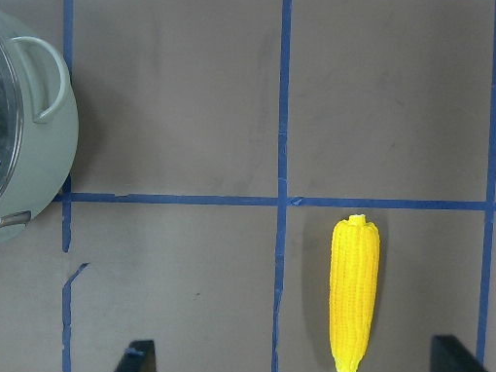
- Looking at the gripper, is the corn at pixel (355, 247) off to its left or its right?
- right
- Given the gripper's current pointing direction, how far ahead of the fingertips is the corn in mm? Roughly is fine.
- 306 mm
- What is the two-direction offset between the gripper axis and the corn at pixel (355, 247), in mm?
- right: 87 mm and down: 39 mm
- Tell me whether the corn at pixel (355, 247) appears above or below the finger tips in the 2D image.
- above
